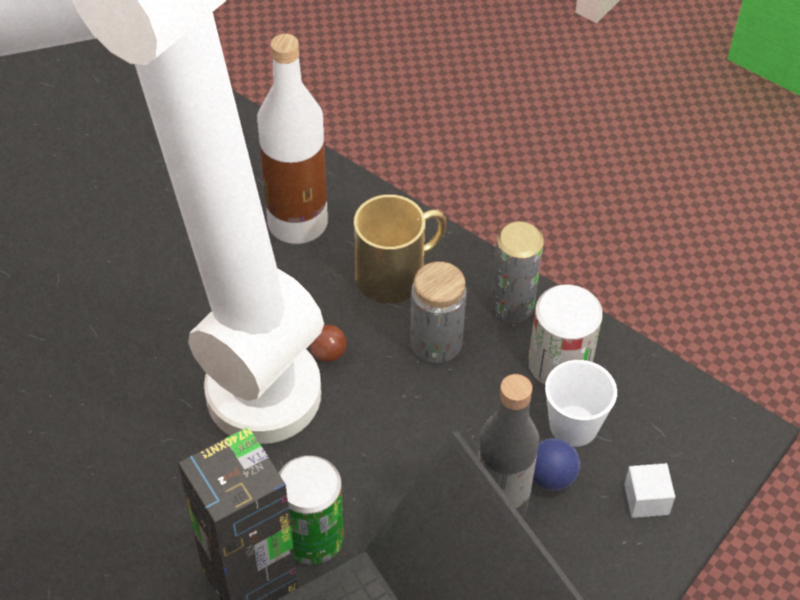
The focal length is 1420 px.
Q: How far is the can at (314,508) from where the picture was taken? Roughly is fine. Use a full sentence.
A: The camera depth at the can at (314,508) is 5 ft.
Q: Give the depth of pixel (445,549) relative to the camera. Roughly is fine. Use a full sentence.
A: From where the picture was taken, pixel (445,549) is about 5 ft away.
Q: Between the jar at (437,312) and pixel (761,548), which is at greater depth? Use a full sentence.
A: Between the jar at (437,312) and pixel (761,548), the object deeper in the scene is pixel (761,548).
Q: Of pixel (473,225) and the ball at (329,344), which has the smaller depth? Use a full sentence.
A: Of pixel (473,225) and the ball at (329,344), nearest the camera position is the ball at (329,344).
